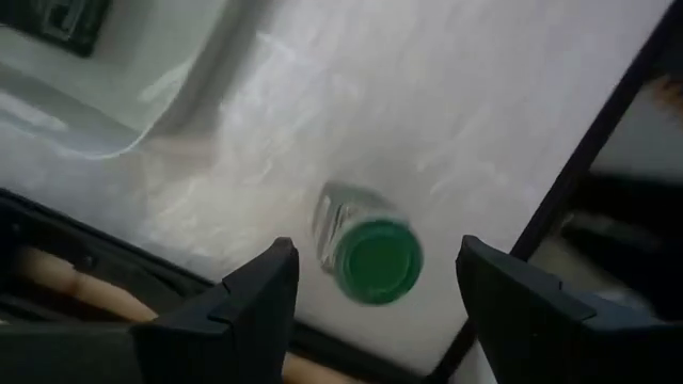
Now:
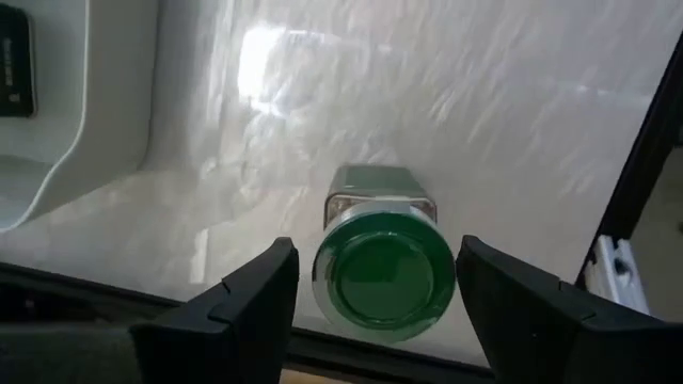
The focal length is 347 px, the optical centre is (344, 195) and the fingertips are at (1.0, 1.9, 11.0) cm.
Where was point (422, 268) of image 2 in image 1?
[404, 258]
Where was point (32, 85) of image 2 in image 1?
[99, 33]
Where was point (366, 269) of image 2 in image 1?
[368, 256]
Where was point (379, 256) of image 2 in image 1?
[377, 248]
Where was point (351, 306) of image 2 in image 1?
[356, 277]
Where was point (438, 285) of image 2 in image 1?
[411, 270]
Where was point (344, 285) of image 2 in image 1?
[352, 264]
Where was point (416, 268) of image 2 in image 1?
[400, 258]
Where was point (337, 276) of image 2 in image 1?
[349, 259]
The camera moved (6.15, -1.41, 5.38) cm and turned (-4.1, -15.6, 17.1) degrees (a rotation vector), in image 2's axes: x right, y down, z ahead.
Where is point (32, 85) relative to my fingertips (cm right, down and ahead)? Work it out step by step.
In image 1: (99, 33)
Lens distortion: small
Corrected for the turn = (99, 33) rotated by (4.1, 15.6, -17.1) degrees = (181, 87)
Parallax in x = 181 - 32 = 149 px
Pixels from centre = 181 - 344 = -163 px
Depth = (focal length * move right - pixels from centre * move ahead) / parallax = (347 * 6.15 - (-163) * 5.38) / 149 = (2134.05 - (-876.94)) / 149 = 3010.99 / 149 = 20.2 cm
Right of the camera: about -18.4 cm
Down from the camera: about -6.5 cm
From the fingertips = (right, down, depth) - fingertips = (-18.4, -6.5, 20.2) - (1.0, 1.9, 11.0) = (-19.4, -8.4, 9.2) cm
Between the fingers? no
